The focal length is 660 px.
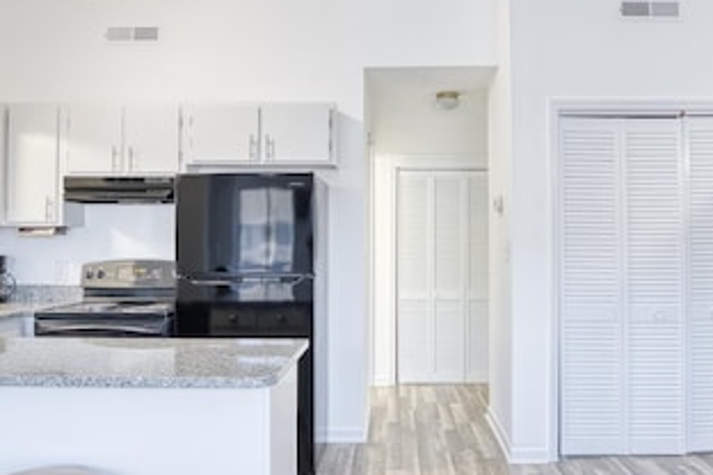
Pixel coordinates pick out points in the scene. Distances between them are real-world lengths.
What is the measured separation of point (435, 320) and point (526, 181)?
2505mm

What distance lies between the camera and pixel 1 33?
476 centimetres

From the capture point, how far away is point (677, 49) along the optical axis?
12.8 feet

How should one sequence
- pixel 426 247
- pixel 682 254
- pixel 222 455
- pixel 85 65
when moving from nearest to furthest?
pixel 222 455
pixel 682 254
pixel 85 65
pixel 426 247

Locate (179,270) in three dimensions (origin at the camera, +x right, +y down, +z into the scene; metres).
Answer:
(-1.02, 0.19, 3.94)

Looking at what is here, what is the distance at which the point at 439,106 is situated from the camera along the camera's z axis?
5.96 metres

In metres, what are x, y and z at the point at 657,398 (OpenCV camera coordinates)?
(1.84, 0.98, 3.90)

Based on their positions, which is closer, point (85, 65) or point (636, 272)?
point (636, 272)

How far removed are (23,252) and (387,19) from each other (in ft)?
9.81

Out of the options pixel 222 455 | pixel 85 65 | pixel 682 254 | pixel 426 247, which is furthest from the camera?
pixel 426 247

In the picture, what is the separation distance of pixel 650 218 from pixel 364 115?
199 cm

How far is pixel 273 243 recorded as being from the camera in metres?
3.87

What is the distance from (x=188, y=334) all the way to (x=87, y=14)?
2412mm

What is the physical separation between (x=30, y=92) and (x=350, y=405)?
3090mm

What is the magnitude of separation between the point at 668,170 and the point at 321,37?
2.44 meters

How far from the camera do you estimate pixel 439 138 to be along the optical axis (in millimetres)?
6080

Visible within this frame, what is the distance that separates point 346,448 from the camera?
4333 millimetres

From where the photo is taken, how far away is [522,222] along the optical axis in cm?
391

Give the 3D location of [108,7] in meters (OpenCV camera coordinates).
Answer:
(-1.69, -1.59, 4.67)

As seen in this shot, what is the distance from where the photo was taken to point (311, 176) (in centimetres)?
384

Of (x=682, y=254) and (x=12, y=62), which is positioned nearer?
(x=682, y=254)

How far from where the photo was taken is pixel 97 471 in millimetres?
2098

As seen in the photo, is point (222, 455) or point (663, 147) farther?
point (663, 147)
